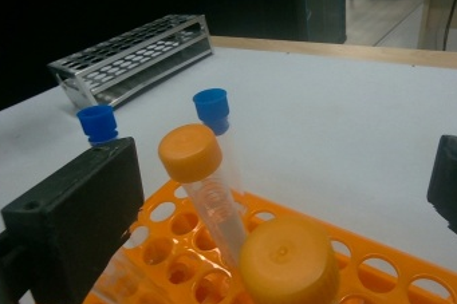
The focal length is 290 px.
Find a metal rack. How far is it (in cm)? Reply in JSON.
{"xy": [101, 74], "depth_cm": 42.6}
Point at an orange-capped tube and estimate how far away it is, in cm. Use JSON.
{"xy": [189, 150], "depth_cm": 9.9}
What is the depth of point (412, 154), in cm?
25.9
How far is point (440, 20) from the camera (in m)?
1.321
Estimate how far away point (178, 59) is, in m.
0.513
